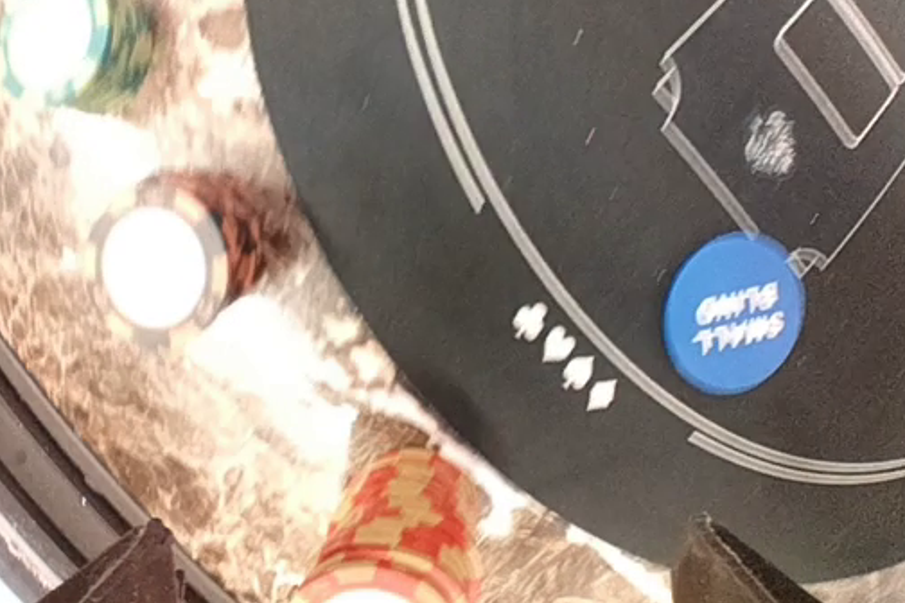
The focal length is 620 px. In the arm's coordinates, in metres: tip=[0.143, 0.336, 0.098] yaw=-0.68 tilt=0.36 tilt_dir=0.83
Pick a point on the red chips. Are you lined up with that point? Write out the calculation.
Red chips: at (388, 578)
Where the gripper would land: (422, 407)
Offset right in the picture ≈ -0.008 m
Offset up in the picture ≈ -0.021 m
Picture right, in the arm's axes = (cos(yaw), sin(yaw)) = (cos(-0.68), sin(-0.68)) = (0.778, -0.629)
Picture up, in the arm's axes = (-sin(yaw), cos(yaw)) = (0.629, 0.778)
Move = offset right × picture right + offset up × picture up = -0.008 × (0.778, -0.629) + (-0.021) × (0.629, 0.778) = (-0.019, -0.011) m
Goal = tip + move = (0.143, 0.336) + (-0.019, -0.011) = (0.124, 0.325) m
Distance to move = √((-0.019)² + (-0.011)²) = 0.022 m
Lined up (within 0.02 m)? 0.022 ≥ 0.02, so no
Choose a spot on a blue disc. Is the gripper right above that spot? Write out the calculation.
Blue disc: at (733, 313)
Where the gripper would land: (422, 407)
Offset right in the picture ≈ 0.094 m
Offset up in the picture ≈ 0.028 m
Picture right, in the arm's axes = (cos(yaw), sin(yaw)) = (cos(-0.68), sin(-0.68)) = (0.778, -0.629)
Picture up, in the arm's axes = (-sin(yaw), cos(yaw)) = (0.629, 0.778)
Move = offset right × picture right + offset up × picture up = 0.094 × (0.778, -0.629) + 0.028 × (0.629, 0.778) = (0.091, -0.037) m
Goal = tip + move = (0.143, 0.336) + (0.091, -0.037) = (0.234, 0.299) m
Distance to move = √(0.091² + (-0.037)²) = 0.098 m
Lined up (within 0.02 m)? 0.098 ≥ 0.02, so no
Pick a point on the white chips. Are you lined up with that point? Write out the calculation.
White chips: at (164, 264)
Where the gripper would land: (422, 407)
Offset right in the picture ≈ -0.061 m
Offset up in the picture ≈ 0.047 m
Picture right, in the arm's axes = (cos(yaw), sin(yaw)) = (cos(-0.68), sin(-0.68)) = (0.778, -0.629)
Picture up, in the arm's axes = (-sin(yaw), cos(yaw)) = (0.629, 0.778)
Move = offset right × picture right + offset up × picture up = -0.061 × (0.778, -0.629) + 0.047 × (0.629, 0.778) = (-0.018, 0.075) m
Goal = tip + move = (0.143, 0.336) + (-0.018, 0.075) = (0.125, 0.411) m
Distance to move = √((-0.018)² + 0.075²) = 0.077 m
Lined up (within 0.02 m)? 0.077 ≥ 0.02, so no
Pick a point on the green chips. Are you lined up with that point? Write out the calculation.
Green chips: at (74, 36)
Where the gripper would land: (422, 407)
Offset right in the picture ≈ -0.092 m
Offset up in the picture ≈ 0.106 m
Picture right, in the arm's axes = (cos(yaw), sin(yaw)) = (cos(-0.68), sin(-0.68)) = (0.778, -0.629)
Picture up, in the arm's axes = (-sin(yaw), cos(yaw)) = (0.629, 0.778)
Move = offset right × picture right + offset up × picture up = -0.092 × (0.778, -0.629) + 0.106 × (0.629, 0.778) = (-0.005, 0.140) m
Goal = tip + move = (0.143, 0.336) + (-0.005, 0.140) = (0.138, 0.476) m
Distance to move = √((-0.005)² + 0.140²) = 0.140 m
Lined up (within 0.02 m)? 0.140 ≥ 0.02, so no
